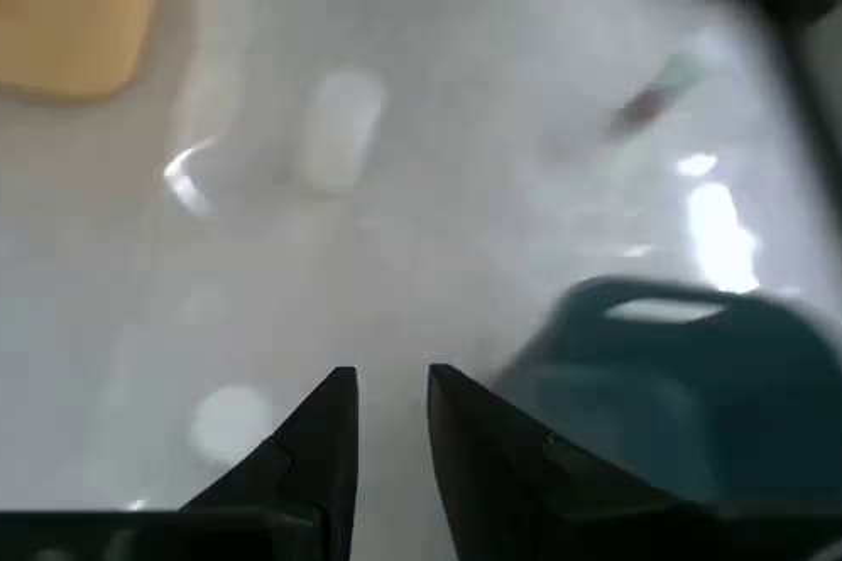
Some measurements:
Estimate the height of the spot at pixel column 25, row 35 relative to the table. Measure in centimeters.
It's 4.4 cm up.
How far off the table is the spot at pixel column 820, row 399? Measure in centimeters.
Its height is 6.3 cm.
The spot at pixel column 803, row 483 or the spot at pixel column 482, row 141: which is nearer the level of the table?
The spot at pixel column 482, row 141 is lower.
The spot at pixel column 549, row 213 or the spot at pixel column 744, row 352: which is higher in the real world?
The spot at pixel column 744, row 352 is higher.
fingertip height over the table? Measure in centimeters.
The tips are 14.2 cm up.
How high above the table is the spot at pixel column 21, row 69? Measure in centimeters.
It's 2.0 cm up.
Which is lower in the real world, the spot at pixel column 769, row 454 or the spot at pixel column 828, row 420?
It's the spot at pixel column 769, row 454.
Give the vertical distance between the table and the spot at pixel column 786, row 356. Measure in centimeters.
Its height is 5.9 cm.
